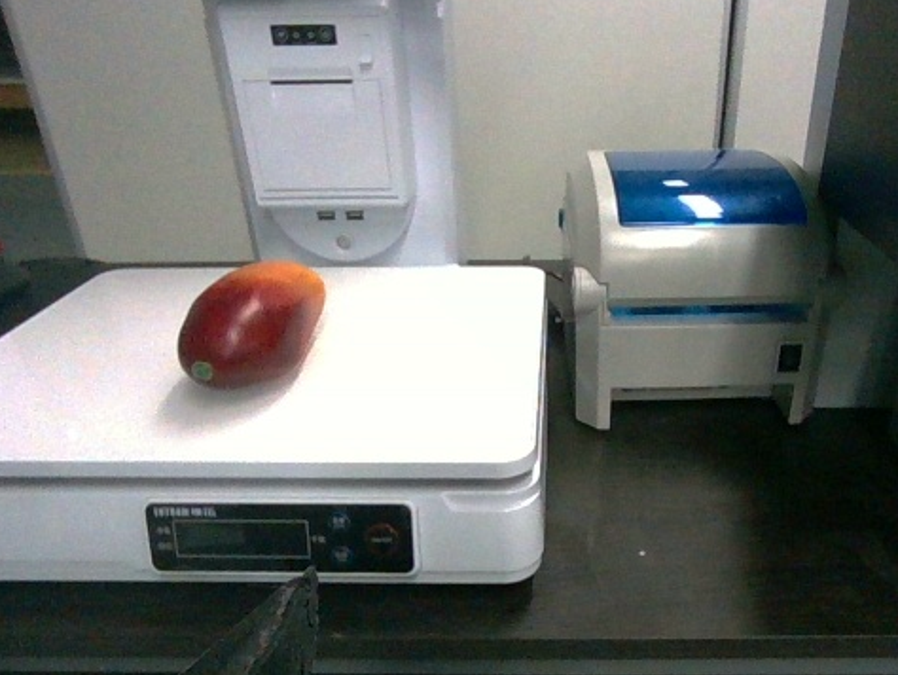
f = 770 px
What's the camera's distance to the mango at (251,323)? From the lens, the mango at (251,323) is about 393 millimetres away.
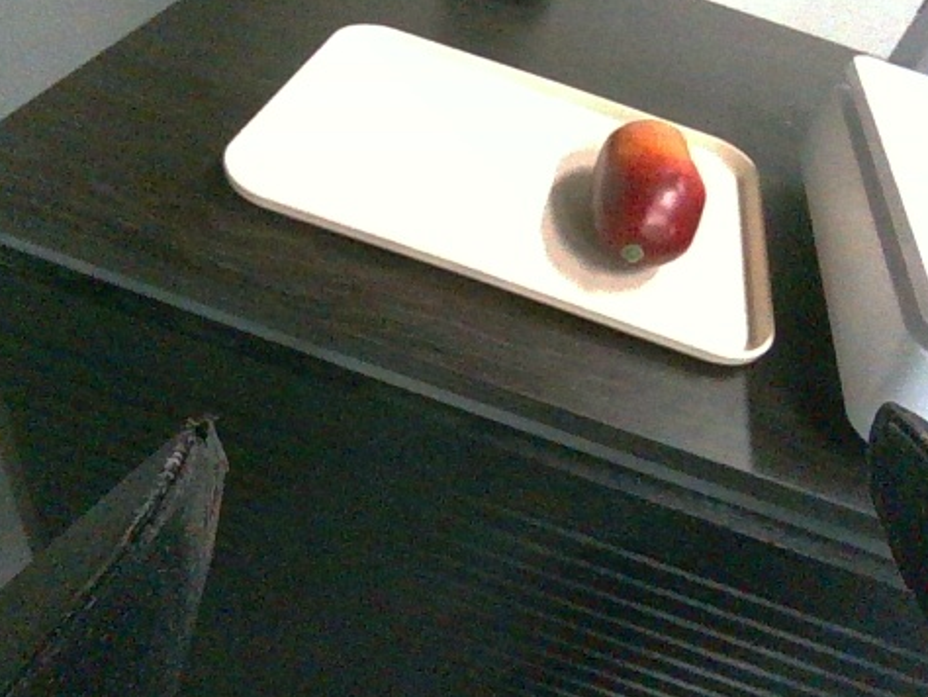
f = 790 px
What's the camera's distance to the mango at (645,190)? From the lens, the mango at (645,190) is about 405 millimetres away.
